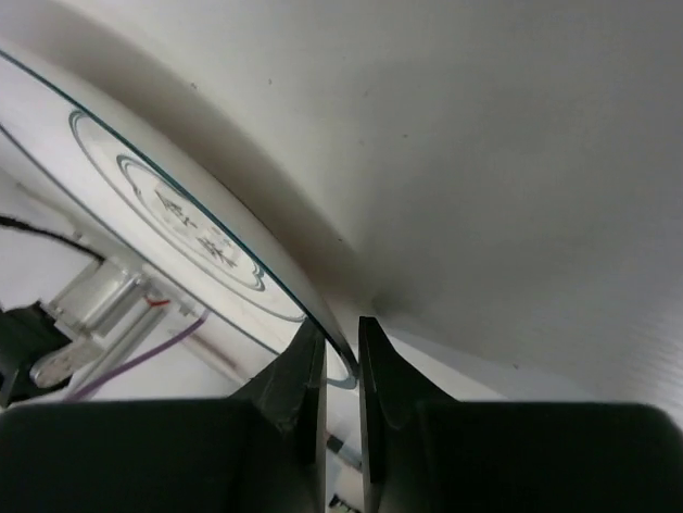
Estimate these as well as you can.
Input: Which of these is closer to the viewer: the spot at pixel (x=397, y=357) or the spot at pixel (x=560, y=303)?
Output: The spot at pixel (x=560, y=303)
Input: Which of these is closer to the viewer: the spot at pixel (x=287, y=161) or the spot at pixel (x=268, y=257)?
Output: The spot at pixel (x=287, y=161)
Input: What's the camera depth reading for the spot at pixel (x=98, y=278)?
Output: 45.3cm
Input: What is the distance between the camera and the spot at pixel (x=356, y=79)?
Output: 6.1cm
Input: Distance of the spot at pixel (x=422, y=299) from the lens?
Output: 10.6cm
